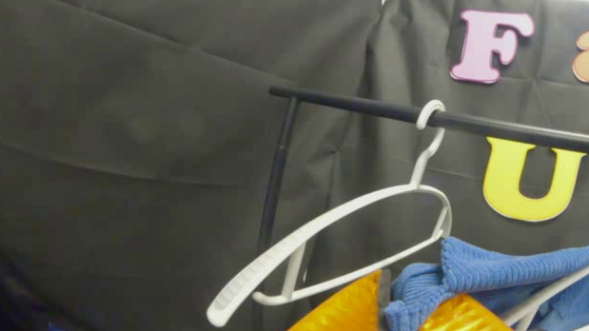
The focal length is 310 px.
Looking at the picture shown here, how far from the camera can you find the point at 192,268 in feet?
2.802

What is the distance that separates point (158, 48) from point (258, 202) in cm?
57.7

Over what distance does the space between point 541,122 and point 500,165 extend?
0.689 ft

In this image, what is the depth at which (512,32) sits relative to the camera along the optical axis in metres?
0.746

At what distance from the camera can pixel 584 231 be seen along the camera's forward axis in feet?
1.707

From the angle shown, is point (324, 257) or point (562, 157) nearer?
point (562, 157)

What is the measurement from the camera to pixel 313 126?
3.304ft

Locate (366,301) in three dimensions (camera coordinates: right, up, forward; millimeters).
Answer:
(23, -62, 107)

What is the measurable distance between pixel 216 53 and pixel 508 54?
0.940m

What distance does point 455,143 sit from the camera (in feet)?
2.799

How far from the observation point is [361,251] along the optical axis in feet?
3.180

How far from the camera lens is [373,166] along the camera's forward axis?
98.9 centimetres

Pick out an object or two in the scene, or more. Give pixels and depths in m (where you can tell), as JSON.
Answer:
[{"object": "blue corduroy jacket", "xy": [550, 268]}, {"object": "empty white hanger", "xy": [330, 240]}, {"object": "black rail", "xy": [550, 137], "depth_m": 0.182}]

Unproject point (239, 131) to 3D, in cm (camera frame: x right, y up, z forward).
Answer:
(-16.4, 10.4, 87.7)

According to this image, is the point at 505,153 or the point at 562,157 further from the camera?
the point at 505,153

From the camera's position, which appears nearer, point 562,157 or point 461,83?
point 562,157

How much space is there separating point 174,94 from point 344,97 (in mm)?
568

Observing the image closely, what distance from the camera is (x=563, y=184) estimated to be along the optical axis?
1.939 feet
